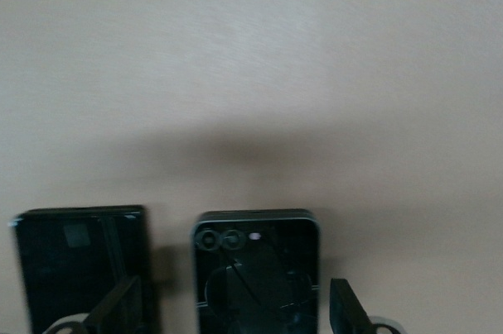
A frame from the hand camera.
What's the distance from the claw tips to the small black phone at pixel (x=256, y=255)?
It measures 1.8 cm.
